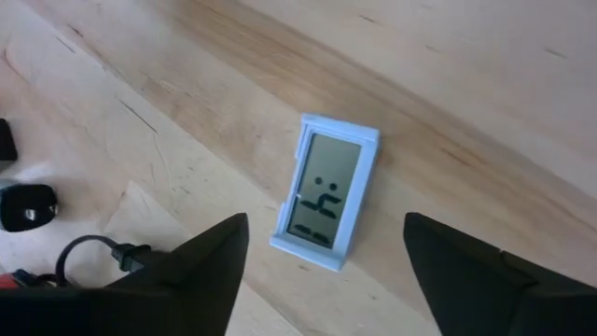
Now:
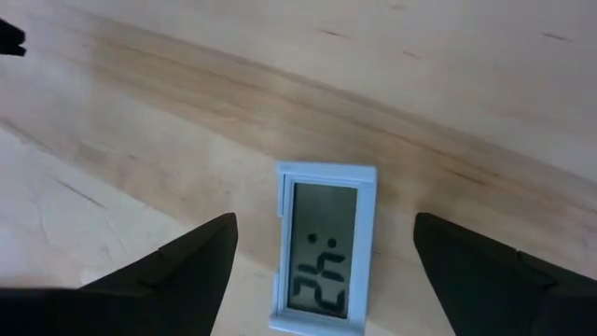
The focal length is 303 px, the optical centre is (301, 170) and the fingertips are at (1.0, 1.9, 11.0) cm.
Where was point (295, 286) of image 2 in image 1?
[296, 216]
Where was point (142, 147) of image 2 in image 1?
[197, 88]
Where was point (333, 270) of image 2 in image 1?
[329, 209]
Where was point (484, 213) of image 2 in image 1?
[461, 187]
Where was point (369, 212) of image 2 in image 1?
[367, 166]
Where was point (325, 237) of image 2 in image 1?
[328, 182]
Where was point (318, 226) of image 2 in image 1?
[325, 171]
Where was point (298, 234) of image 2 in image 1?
[308, 175]
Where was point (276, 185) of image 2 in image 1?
[298, 132]
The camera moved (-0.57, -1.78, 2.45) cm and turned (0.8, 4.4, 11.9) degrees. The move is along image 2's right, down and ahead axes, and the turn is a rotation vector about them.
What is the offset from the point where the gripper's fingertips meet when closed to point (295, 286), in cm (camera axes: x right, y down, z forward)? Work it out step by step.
In image 1: (296, 216)
Lens distortion: small
Corrected for the turn = (296, 216) rotated by (-0.8, -4.4, -11.9) degrees = (283, 223)
Disparity in y = 223 - 286 = -63 px
Pixels from centre = 223 - 170 = 53 px
Depth = (focal length · move down - pixels from centre · move ahead) / disparity = (303 · (-1.78) - 53 · 2.45) / (-63) = (-539.34 - 129.85) / (-63) = -669.19 / (-63) = 10.6 cm
Right of the camera = (x - centre x) · depth / focal length = (295 - 301) · 10.6 / 303 = -0.2 cm
Down from the camera = (y - centre y) · depth / focal length = (286 - 170) · 10.6 / 303 = 4.1 cm
From the fingertips = (right, down, depth) - fingertips = (-0.2, 4.1, 10.6) - (1.0, 1.9, 11.0) = (-1.2, 2.2, -0.4) cm
If I closed now, would that point be between the fingertips? no
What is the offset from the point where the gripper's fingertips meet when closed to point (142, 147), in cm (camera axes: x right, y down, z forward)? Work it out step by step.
In image 1: (197, 88)
Lens distortion: small
Corrected for the turn = (197, 88) rotated by (-0.8, -4.4, -11.9) degrees = (156, 116)
Disparity in y = 116 - 147 = -31 px
Pixels from centre = 116 - 170 = -54 px
Depth = (focal length · move down - pixels from centre · move ahead) / disparity = (303 · (-1.78) - (-54) · 2.45) / (-31) = (-539.34 - (-132.3)) / (-31) = -407.04 / (-31) = 13.1 cm
Right of the camera = (x - centre x) · depth / focal length = (142 - 301) · 13.1 / 303 = -6.9 cm
Down from the camera = (y - centre y) · depth / focal length = (147 - 170) · 13.1 / 303 = -1.0 cm
From the fingertips = (right, down, depth) - fingertips = (-6.9, -1.0, 13.1) - (1.0, 1.9, 11.0) = (-7.9, -2.9, 2.1) cm
If I closed now, would that point be between the fingertips? no
